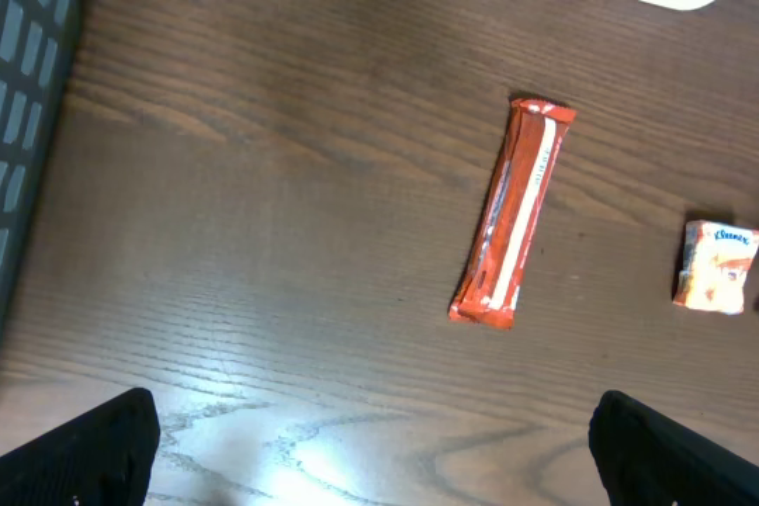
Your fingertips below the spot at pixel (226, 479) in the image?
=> No
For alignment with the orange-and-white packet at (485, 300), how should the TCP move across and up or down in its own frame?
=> Right: 8.8 centimeters, then down: 11.3 centimeters
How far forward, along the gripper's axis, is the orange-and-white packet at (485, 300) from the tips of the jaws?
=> 22.7 centimeters
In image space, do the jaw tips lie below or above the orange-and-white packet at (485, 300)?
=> Below
